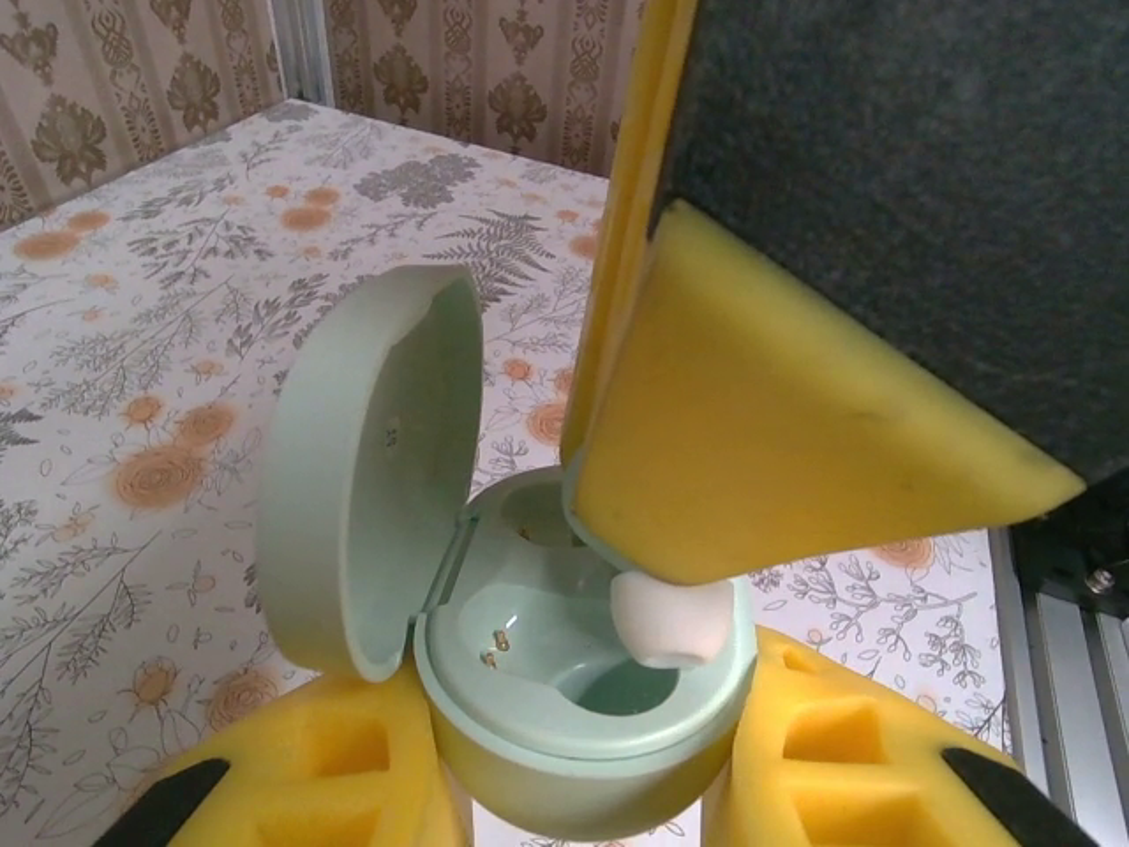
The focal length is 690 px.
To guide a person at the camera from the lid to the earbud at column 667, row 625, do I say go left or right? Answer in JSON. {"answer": "right"}
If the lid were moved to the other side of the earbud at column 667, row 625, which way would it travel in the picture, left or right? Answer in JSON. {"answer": "right"}
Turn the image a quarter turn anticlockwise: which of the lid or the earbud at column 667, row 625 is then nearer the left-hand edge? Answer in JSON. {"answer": "the lid"}
